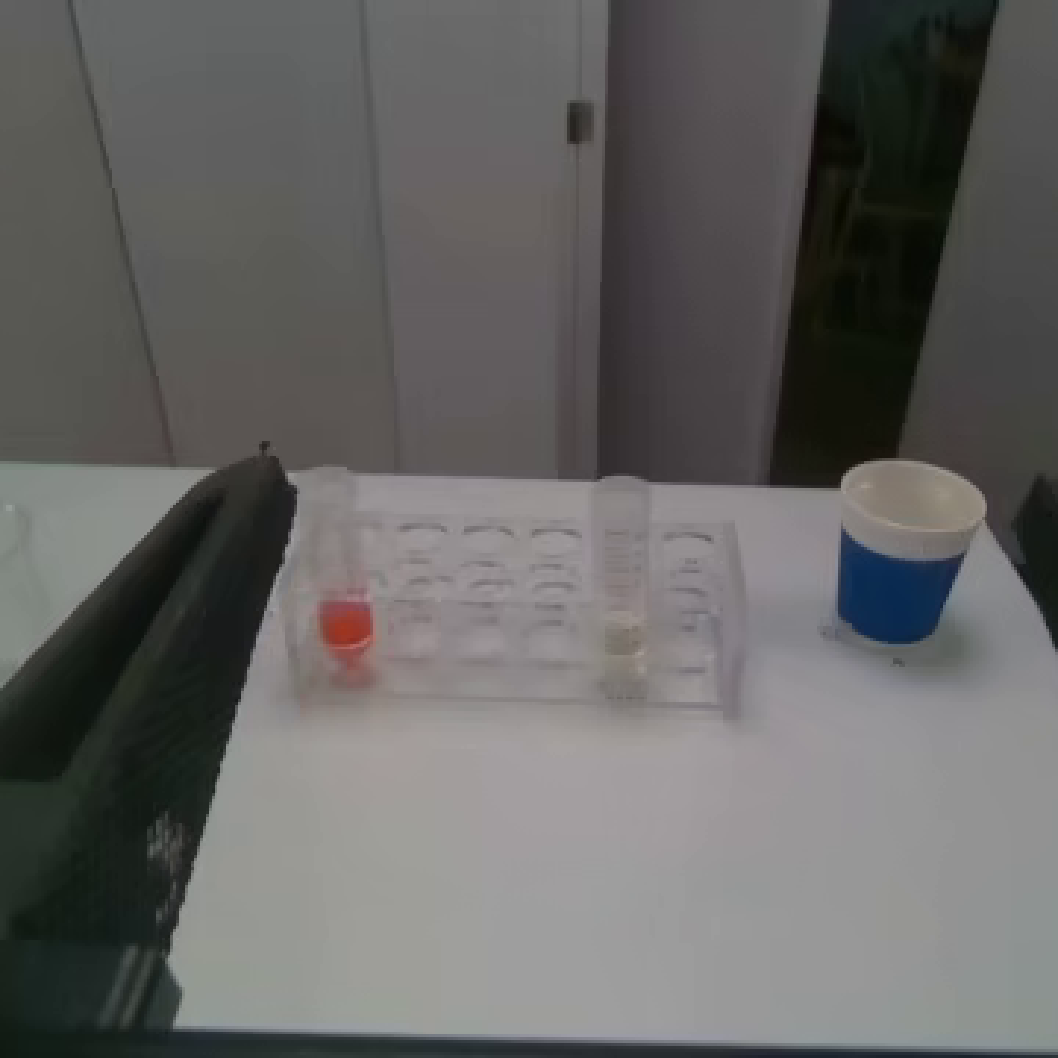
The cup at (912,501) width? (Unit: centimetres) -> approx. 6.3 cm
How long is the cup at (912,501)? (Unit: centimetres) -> approx. 10.3 cm
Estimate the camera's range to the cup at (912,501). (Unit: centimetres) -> approx. 54.5 cm
